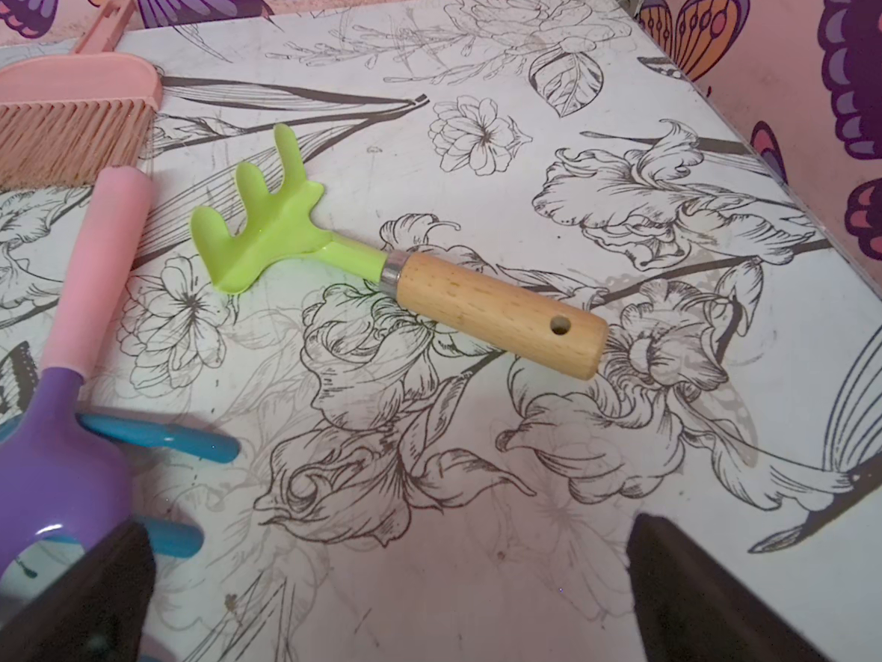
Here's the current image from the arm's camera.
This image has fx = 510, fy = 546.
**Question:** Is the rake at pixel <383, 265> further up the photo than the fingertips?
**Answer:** yes

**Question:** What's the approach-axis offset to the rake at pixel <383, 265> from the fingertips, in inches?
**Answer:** roughly 5.0 inches

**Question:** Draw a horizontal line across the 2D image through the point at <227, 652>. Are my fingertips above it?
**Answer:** yes

